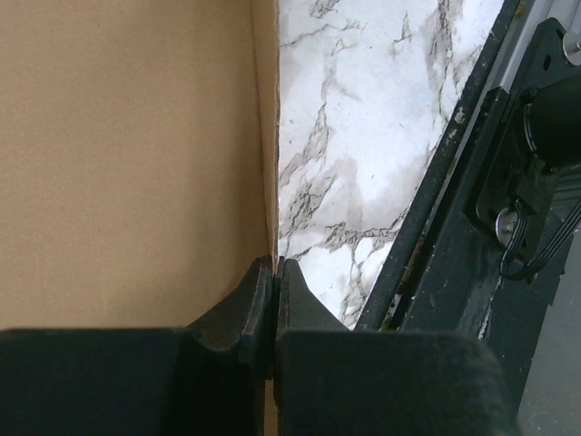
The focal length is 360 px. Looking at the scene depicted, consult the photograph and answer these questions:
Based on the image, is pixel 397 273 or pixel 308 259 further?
pixel 397 273

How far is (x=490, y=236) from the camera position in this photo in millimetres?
251

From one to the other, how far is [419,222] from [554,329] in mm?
148

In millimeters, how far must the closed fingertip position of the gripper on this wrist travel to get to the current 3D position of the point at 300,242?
44

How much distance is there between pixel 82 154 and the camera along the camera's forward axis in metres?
0.143

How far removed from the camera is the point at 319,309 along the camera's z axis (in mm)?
92

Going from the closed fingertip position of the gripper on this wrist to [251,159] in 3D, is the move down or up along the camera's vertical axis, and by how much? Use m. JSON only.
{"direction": "up", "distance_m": 0.049}

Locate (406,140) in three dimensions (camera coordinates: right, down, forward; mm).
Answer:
(72, -52, 227)

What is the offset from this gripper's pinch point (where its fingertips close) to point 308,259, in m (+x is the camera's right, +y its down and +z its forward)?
(0.015, 0.001, 0.043)

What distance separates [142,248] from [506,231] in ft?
0.779

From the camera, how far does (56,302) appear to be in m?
0.137

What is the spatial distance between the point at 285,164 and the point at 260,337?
120 millimetres

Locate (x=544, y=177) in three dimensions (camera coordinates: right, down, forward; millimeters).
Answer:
(190, -34, 267)

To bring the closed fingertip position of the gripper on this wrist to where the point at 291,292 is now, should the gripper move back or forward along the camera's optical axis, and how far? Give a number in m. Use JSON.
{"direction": "back", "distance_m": 0.045}

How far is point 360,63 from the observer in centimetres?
21.5

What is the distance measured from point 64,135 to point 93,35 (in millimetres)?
45

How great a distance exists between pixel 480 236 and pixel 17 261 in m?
0.264

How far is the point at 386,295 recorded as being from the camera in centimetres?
22.5

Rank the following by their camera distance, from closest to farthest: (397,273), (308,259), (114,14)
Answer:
(114,14)
(308,259)
(397,273)

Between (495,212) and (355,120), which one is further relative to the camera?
(495,212)

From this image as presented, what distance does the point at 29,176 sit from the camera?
13.6cm

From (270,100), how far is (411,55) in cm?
12.3

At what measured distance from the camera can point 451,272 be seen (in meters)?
0.237

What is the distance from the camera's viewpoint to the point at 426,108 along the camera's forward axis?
0.236 metres

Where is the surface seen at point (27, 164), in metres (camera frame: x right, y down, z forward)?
(-0.103, -0.022, 0.136)

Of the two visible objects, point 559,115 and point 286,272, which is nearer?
point 286,272

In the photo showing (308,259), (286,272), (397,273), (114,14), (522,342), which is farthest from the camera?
(522,342)
